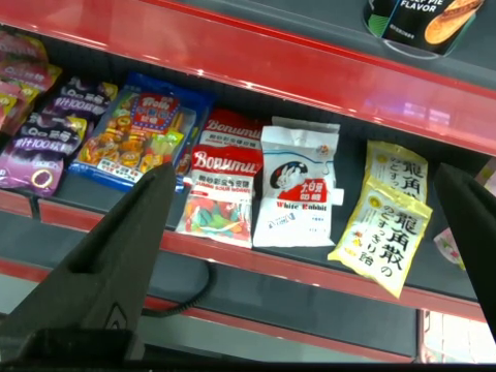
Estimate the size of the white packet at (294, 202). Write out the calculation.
Physical span ≈ 21.5 cm
Edge pixels: (293, 246), (297, 130)
Span in pixels = √((297 − 293)² + (246 − 130)²) = 116 px
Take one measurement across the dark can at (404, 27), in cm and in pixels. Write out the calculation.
Physical span ≈ 5.8 cm
Edge pixels: (368, 27), (466, 27)
Span in pixels = 466 − 368 = 98 px
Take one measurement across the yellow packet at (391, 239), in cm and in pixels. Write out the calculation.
Physical span ≈ 12.7 cm
Edge pixels: (349, 220), (415, 251)
Span in pixels = √((415 − 349)² + (251 − 220)²) = 73 px
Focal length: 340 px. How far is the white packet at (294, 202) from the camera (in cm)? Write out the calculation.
Depth = focal length × physical span / span in pixels = 340 × 21.5 / 116 = 63.0 cm
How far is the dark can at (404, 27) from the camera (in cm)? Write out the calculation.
Depth = focal length × physical span / span in pixels = 340 × 5.8 / 98 = 20.1 cm
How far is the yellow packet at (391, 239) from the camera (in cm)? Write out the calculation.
Depth = focal length × physical span / span in pixels = 340 × 12.7 / 73 = 59.2 cm
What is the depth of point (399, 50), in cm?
22.6
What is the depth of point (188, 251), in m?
0.585
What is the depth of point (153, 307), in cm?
88.0
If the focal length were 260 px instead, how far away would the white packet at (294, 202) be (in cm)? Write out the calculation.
Depth = focal length × physical span / span in pixels = 260 × 21.5 / 116 = 48.2 cm
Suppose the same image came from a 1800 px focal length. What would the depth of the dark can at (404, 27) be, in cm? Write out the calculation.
Depth = focal length × physical span / span in pixels = 1800 × 5.8 / 98 = 106.5 cm
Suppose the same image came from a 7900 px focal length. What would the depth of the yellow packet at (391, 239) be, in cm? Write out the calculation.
Depth = focal length × physical span / span in pixels = 7900 × 12.7 / 73 = 1374.4 cm
